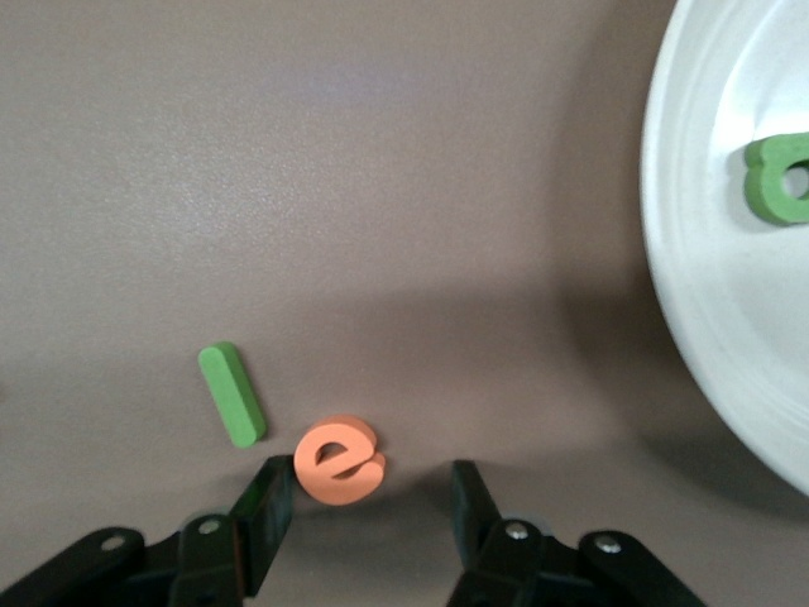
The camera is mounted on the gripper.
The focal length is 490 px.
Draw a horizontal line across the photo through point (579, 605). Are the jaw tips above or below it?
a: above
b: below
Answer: a
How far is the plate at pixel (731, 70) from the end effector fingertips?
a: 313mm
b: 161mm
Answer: b
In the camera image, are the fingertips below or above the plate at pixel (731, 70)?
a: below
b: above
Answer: a
